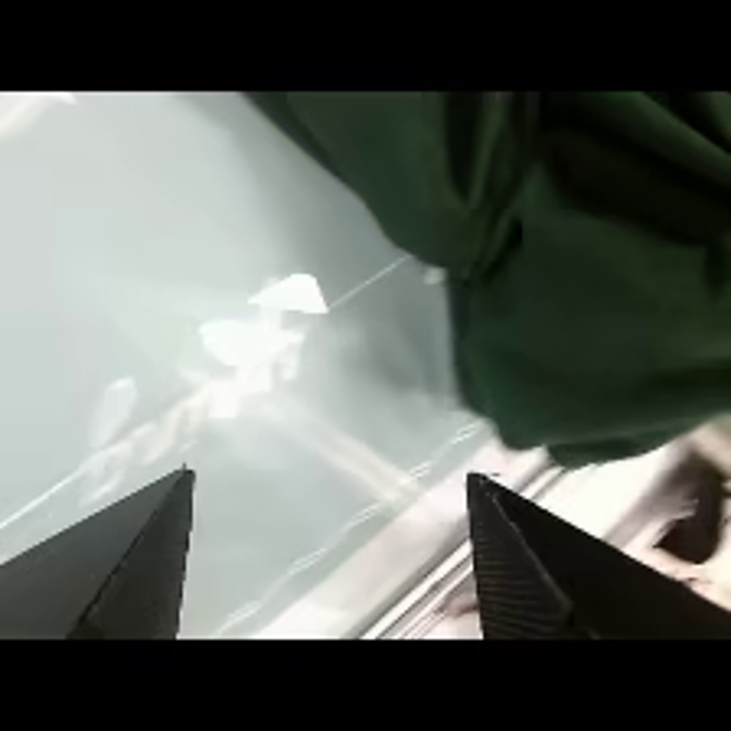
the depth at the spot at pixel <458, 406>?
38.3 cm.
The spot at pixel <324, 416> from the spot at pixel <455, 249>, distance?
8.6 cm.
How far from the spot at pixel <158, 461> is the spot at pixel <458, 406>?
16.3 cm.
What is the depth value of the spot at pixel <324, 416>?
32.4 cm.
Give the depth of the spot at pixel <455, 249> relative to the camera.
31.6 cm.
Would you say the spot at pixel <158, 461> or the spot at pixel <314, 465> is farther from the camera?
The spot at pixel <314, 465>.
